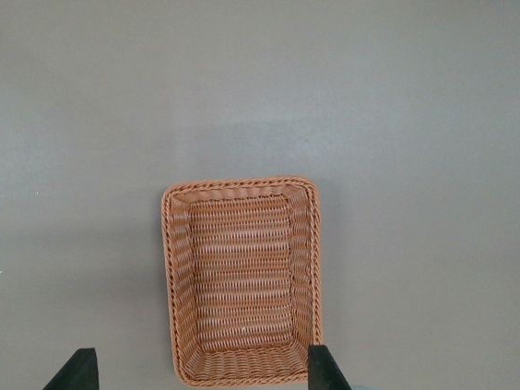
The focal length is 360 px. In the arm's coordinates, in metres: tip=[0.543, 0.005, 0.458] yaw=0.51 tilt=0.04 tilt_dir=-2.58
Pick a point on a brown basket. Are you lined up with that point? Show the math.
Brown basket: pixel (242, 237)
Where the gripper would land: (230, 226)
Offset right in the image ≈ 0.021 m
Offset up in the image ≈ -0.018 m
Image right, in the arm's axes = (cos(yaw), sin(yaw)) = (cos(0.51), sin(0.51)) = (0.873, 0.488)
Image up, in the arm's axes = (-sin(yaw), cos(yaw)) = (-0.488, 0.873)
Move = offset right × image right + offset up × image up = 0.021 × (0.873, 0.488) + (-0.018) × (-0.488, 0.873) = (0.027, -0.005) m
New position = tip + move = (0.543, 0.005) + (0.027, -0.005) = (0.570, 0.000) m
Length of the move = √(0.027² + (-0.005)²) = 0.027 m
Lined up (within 0.02 m)? 0.027 ≥ 0.02, so no
